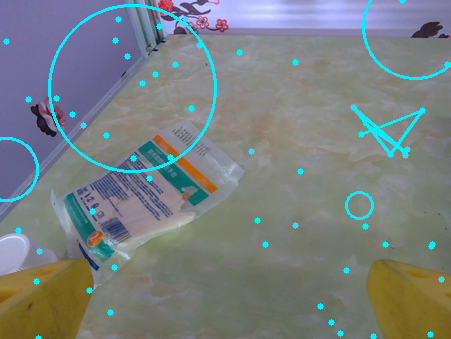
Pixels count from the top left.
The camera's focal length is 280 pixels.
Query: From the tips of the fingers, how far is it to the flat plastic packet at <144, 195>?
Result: About 12 cm.
